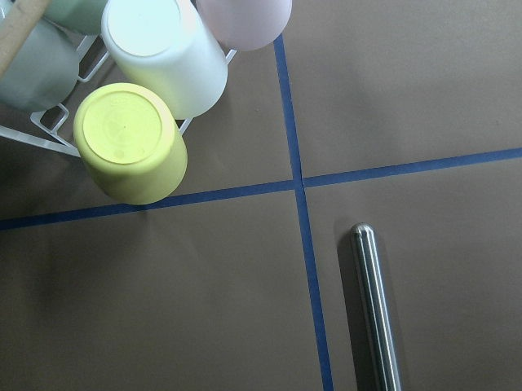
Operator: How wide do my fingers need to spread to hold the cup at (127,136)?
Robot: It measures about 5.8 cm.
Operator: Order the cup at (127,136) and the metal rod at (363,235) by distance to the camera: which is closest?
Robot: The cup is nearer the lens.
